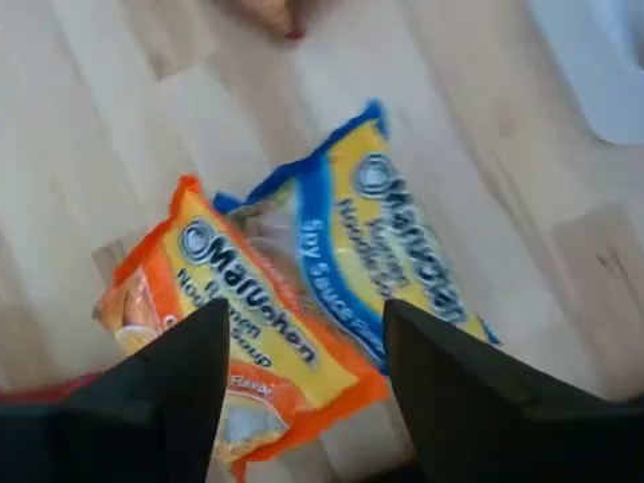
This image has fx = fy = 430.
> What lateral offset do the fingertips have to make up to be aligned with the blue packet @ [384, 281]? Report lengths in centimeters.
I'd say 4.5 cm right.
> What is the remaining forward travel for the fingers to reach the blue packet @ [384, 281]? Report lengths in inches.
It's 3.7 in.
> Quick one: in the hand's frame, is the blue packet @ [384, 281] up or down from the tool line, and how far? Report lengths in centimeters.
You'd move 3.5 cm down.
